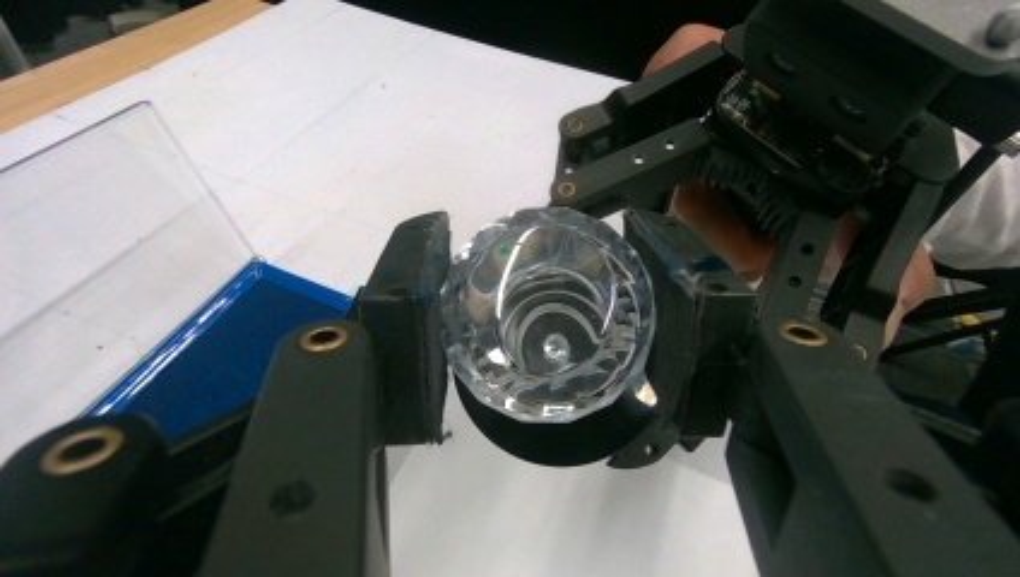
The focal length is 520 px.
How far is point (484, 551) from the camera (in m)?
0.20
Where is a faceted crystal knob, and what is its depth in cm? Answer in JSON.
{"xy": [547, 292], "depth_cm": 9.5}
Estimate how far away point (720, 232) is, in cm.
18.6
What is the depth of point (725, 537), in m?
0.21
